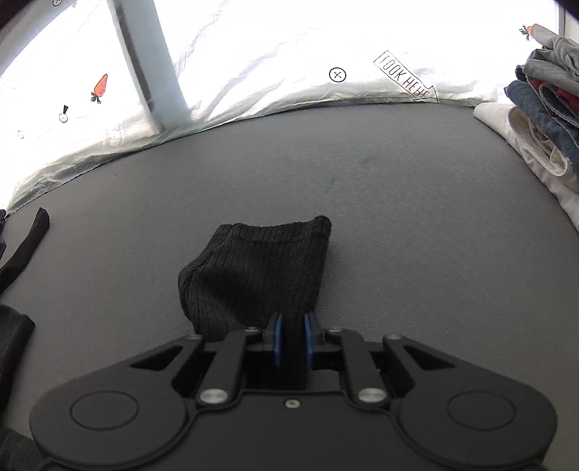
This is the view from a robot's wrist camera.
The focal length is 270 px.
Point to the white printed sheet. If something is missing from the image, reply "can't see it". Answer: (289, 73)
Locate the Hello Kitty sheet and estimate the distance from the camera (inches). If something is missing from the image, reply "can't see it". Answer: can't see it
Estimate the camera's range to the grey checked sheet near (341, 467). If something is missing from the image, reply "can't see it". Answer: can't see it
Is the distance from the camera to the surface at (172, 445) greater than the distance to the surface at (155, 288)? Answer: No
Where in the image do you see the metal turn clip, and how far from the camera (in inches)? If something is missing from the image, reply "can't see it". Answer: can't see it
